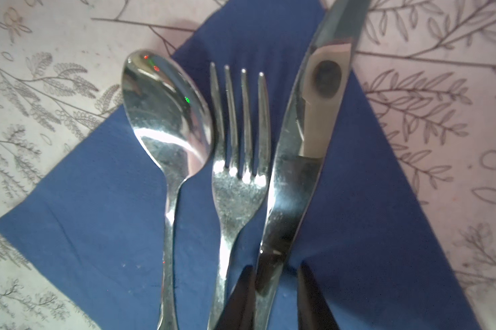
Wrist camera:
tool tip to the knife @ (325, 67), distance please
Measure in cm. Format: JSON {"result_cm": 8.0}
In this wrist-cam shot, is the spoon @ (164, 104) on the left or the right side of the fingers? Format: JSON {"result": "left"}
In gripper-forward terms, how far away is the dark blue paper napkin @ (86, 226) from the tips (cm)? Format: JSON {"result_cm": 2.8}
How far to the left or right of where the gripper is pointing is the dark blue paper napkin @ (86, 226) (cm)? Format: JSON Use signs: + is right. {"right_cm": -9.8}
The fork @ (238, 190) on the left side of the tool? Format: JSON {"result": true}
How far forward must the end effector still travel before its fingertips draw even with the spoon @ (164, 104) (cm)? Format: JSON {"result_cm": 1.3}
